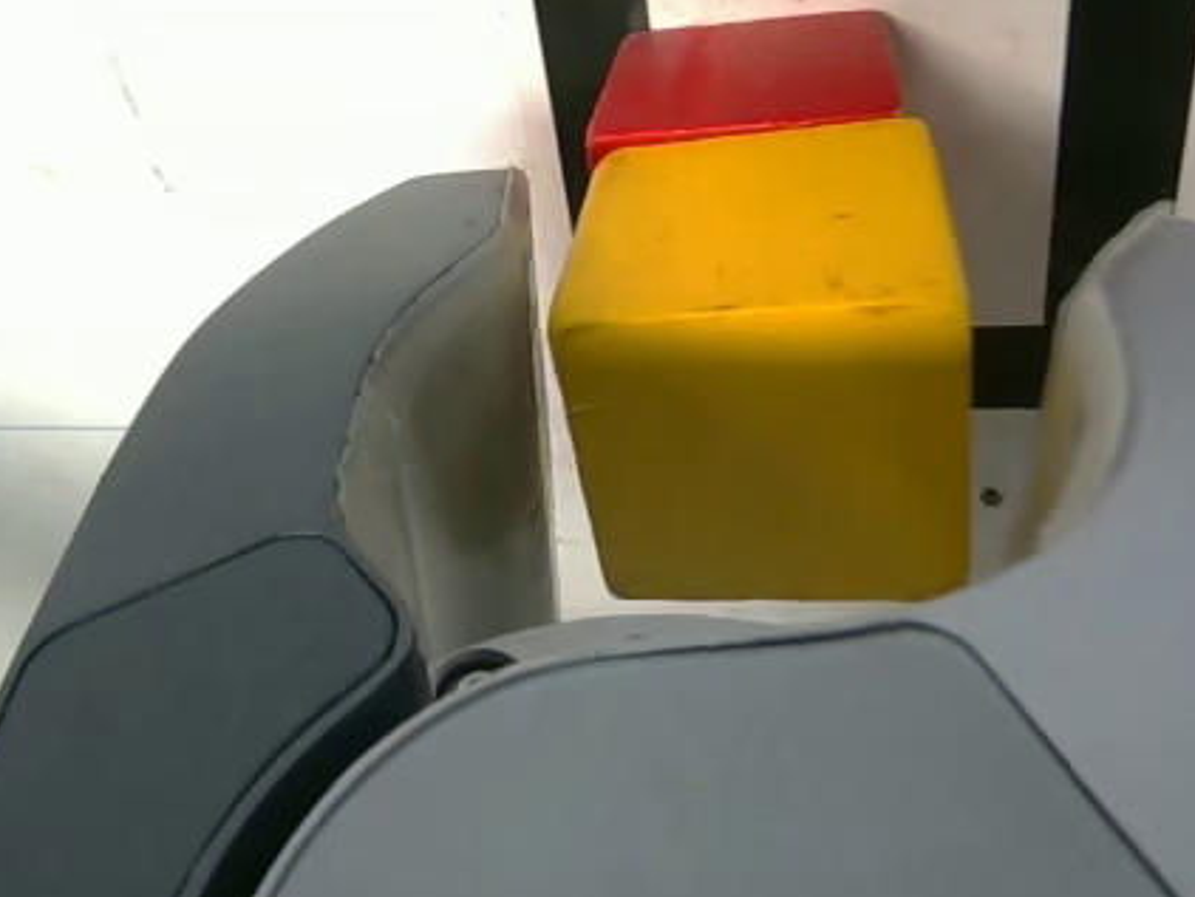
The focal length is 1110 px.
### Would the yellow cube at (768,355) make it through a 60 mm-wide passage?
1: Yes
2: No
1

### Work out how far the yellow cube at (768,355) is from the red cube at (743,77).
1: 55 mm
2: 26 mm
1

